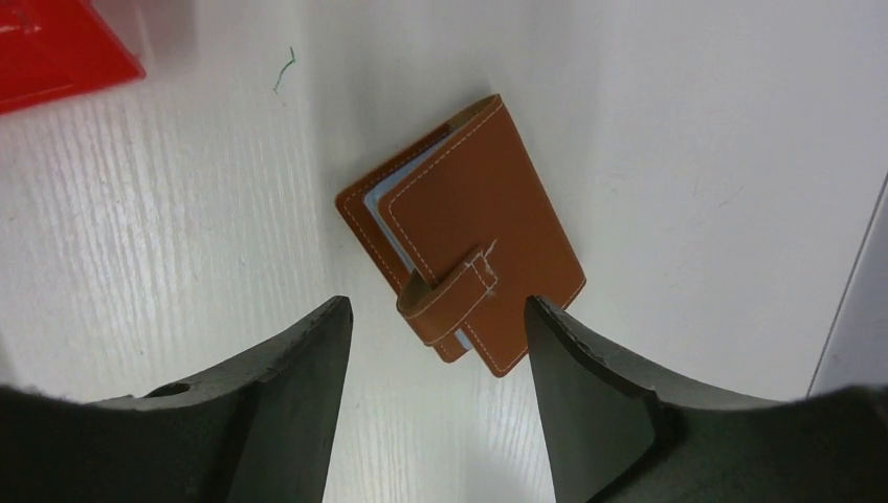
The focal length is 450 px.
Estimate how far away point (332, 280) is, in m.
0.199
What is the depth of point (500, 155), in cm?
18.3
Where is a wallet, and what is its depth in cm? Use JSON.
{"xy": [448, 214], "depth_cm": 17.4}
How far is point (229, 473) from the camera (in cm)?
6.5
